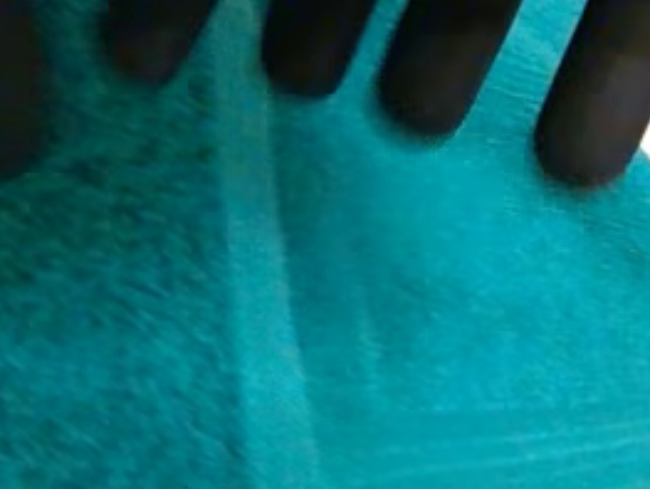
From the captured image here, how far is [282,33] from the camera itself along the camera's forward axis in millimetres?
151

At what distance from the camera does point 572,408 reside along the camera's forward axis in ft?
0.785

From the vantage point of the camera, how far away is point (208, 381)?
0.146m

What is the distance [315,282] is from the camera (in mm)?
173

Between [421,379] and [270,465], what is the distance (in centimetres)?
5.0

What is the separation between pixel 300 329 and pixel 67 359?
0.049 meters

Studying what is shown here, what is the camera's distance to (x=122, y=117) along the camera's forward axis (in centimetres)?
14.6

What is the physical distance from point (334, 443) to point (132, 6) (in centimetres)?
8.0

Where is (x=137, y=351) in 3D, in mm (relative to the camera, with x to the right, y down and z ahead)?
(-27, 15, 137)

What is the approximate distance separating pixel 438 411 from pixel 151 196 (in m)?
0.080

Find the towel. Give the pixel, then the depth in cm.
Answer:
[218, 487], 14.3 cm

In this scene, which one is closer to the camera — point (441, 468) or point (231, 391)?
point (231, 391)

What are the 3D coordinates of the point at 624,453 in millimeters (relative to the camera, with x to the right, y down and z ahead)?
(76, 53, 255)

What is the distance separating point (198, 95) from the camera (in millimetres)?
161

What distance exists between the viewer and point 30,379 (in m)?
0.124

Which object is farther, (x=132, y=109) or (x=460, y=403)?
(x=460, y=403)

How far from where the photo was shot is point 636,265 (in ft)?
0.929
